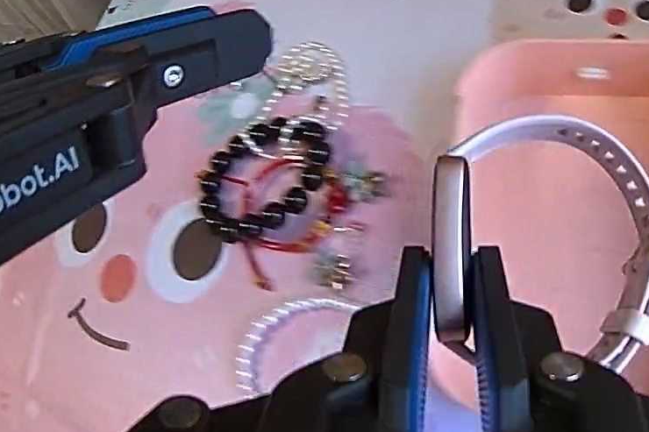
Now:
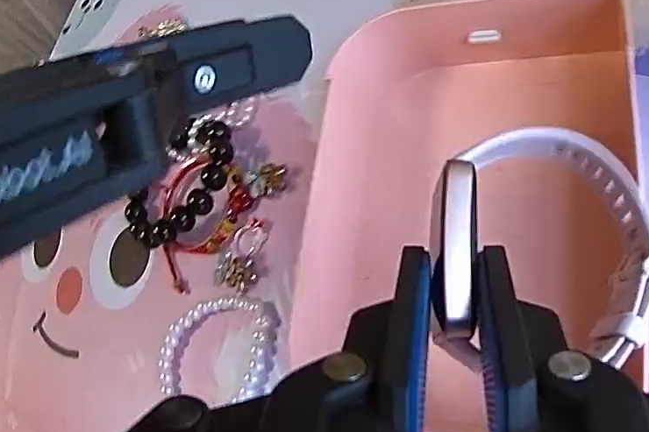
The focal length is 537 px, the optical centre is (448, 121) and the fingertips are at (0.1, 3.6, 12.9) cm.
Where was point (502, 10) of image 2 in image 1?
[610, 52]
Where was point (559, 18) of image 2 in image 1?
out of view
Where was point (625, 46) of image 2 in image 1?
out of view
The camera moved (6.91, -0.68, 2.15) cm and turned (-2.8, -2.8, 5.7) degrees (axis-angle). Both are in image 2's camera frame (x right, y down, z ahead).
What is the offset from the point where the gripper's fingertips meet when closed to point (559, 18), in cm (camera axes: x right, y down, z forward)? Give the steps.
In image 1: out of view, so can't triangulate
Depth ~ 23.4 cm
Right of the camera ~ 5.0 cm
Down from the camera ~ -4.6 cm
Offset = (right, down, depth) - fingertips = (5.0, -4.6, 23.4) - (0.1, 3.6, 12.9) = (4.9, -8.2, 10.5) cm
If I closed now, would that point be between the fingertips? no
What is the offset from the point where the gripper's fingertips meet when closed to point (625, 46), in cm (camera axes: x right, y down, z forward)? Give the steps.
In image 1: out of view, so can't triangulate
Depth ~ 20.3 cm
Right of the camera ~ 7.0 cm
Down from the camera ~ -3.0 cm
Offset = (right, down, depth) - fingertips = (7.0, -3.0, 20.3) - (0.1, 3.6, 12.9) = (6.9, -6.6, 7.4) cm
If I closed now, would that point be between the fingertips? no
